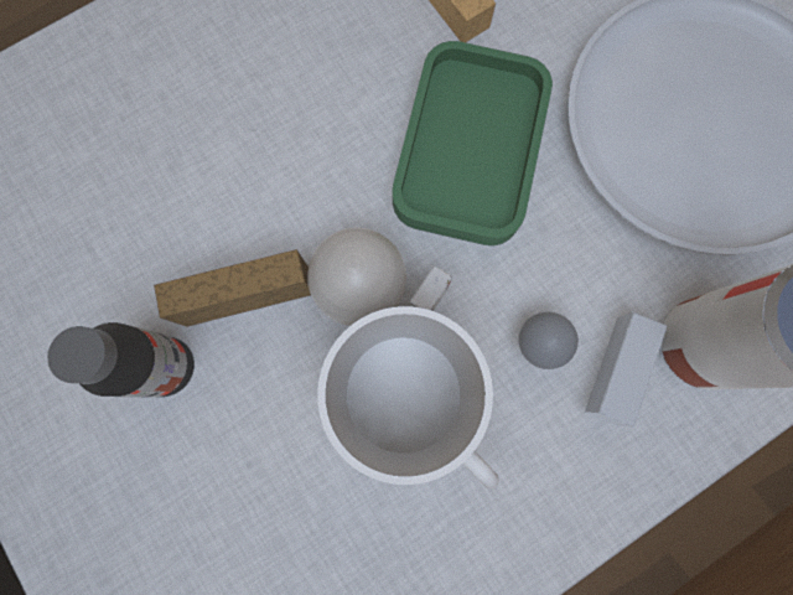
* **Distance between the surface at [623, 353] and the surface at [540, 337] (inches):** 2.3
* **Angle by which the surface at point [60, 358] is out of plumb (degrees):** 90
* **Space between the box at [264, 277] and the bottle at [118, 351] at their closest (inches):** 0.4
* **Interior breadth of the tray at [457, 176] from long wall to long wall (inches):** 3.3
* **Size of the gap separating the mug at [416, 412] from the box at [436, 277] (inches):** 0.3
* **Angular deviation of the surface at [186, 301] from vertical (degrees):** 89
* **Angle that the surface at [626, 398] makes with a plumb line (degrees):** 90
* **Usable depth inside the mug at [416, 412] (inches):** 3.9
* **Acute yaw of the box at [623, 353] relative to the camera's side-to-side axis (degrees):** 67
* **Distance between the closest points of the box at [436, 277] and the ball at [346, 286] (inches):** 0.3
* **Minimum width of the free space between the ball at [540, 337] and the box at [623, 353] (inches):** 1.0
